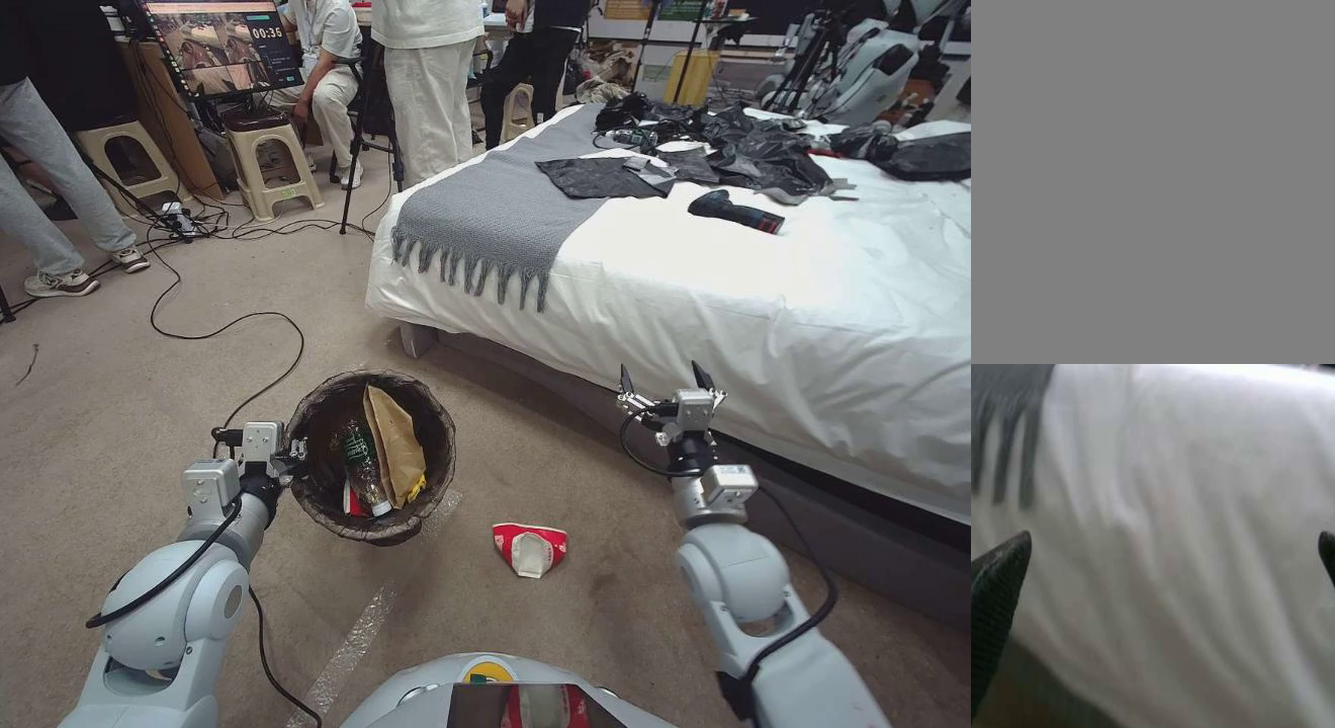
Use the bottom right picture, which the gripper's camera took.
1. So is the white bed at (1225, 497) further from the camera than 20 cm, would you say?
Yes.
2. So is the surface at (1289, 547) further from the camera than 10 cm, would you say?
Yes.
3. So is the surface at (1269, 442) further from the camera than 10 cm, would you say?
Yes.
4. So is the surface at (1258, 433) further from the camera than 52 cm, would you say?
No.
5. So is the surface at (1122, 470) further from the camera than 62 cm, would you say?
No.
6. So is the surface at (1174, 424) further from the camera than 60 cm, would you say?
No.
